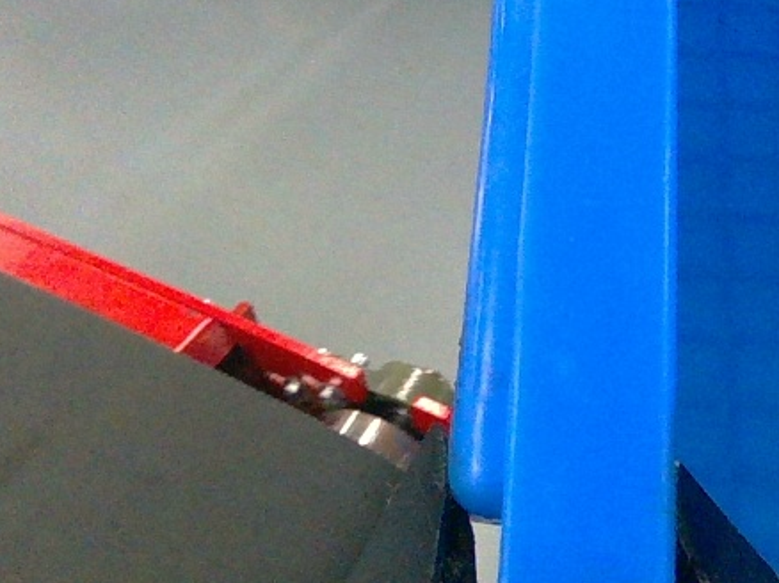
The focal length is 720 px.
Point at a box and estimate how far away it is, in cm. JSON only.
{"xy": [586, 288], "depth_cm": 7.0}
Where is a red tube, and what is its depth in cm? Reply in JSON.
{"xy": [114, 288], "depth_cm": 50.2}
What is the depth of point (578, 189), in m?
0.072
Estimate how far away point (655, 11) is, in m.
0.076
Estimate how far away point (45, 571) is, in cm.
34.7
